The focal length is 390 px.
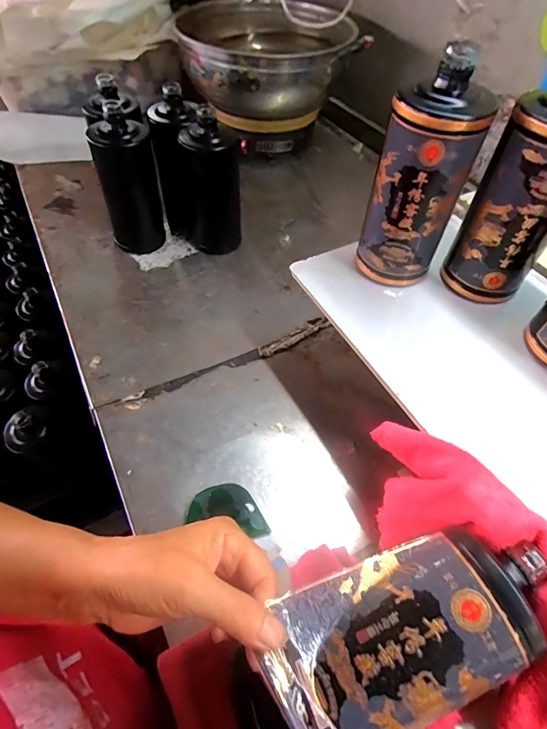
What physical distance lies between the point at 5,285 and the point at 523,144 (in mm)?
842

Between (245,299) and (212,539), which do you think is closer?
(212,539)

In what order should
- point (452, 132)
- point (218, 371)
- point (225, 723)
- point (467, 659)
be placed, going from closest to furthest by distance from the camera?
point (467, 659) < point (225, 723) < point (452, 132) < point (218, 371)

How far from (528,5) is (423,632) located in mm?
762

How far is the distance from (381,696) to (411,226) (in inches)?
13.68

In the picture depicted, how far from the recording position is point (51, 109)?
30.93 inches

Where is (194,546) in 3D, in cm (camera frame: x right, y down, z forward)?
(-4.6, 10.5, 22.6)

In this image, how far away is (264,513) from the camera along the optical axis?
38.6cm

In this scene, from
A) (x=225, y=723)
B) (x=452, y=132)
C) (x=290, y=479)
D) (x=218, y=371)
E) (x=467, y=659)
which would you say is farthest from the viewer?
(x=218, y=371)

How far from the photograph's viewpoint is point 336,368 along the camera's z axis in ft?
1.65

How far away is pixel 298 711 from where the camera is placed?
0.642ft

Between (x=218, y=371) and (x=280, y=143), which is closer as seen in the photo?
(x=218, y=371)

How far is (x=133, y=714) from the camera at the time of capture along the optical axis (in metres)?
0.32

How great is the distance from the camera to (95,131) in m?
0.50

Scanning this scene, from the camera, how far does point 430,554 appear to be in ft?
0.79

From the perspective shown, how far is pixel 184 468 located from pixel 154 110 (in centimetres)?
48.7

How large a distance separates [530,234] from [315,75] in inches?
21.04

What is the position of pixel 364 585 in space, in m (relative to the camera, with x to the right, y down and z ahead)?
(0.055, 0.134, 0.236)

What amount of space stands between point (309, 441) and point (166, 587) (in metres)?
0.26

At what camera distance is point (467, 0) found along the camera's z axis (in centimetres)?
59.2

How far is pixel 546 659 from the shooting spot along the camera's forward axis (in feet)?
0.75

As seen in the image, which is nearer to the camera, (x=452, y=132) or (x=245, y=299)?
(x=452, y=132)

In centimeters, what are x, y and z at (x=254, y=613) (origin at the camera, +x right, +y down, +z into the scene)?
(-1.0, 12.9, 20.2)
